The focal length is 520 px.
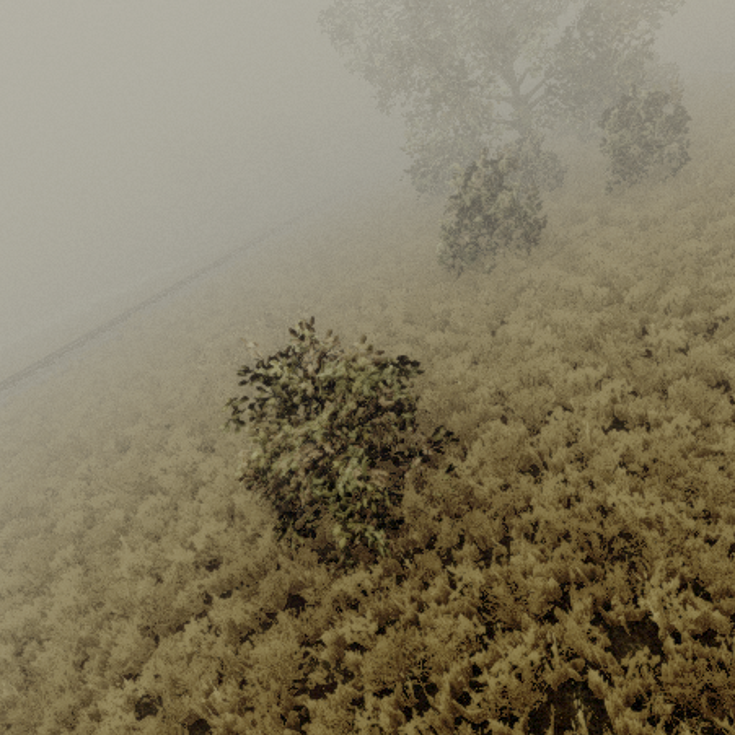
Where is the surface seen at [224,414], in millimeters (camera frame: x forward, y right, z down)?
(13376, -3543, 1227)

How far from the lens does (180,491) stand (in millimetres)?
10618

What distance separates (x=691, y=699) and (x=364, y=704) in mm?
3110

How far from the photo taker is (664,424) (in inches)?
256

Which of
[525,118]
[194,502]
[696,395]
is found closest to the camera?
[696,395]

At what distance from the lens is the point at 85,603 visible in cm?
842

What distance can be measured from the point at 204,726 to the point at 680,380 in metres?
7.71

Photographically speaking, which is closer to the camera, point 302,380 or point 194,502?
point 302,380

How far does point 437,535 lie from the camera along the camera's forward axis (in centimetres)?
680

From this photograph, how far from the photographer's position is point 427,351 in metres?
11.6

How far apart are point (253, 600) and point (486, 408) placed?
188 inches

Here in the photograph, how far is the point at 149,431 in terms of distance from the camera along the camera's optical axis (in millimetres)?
14418

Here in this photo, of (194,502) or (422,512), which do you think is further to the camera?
(194,502)

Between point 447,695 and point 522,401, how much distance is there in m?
4.59

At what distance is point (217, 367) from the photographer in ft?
53.1

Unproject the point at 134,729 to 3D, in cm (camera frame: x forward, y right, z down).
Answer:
(604, -268, 420)

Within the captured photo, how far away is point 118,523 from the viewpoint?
10545 mm

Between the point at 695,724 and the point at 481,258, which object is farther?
the point at 481,258

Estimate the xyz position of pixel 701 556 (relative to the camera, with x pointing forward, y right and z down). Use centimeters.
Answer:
(460, 317, 179)

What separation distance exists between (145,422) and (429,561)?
1131 cm

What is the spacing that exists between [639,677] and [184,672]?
476 centimetres

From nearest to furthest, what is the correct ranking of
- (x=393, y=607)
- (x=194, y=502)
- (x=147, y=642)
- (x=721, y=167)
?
(x=393, y=607), (x=147, y=642), (x=194, y=502), (x=721, y=167)

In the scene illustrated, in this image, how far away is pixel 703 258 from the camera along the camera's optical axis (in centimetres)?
1079
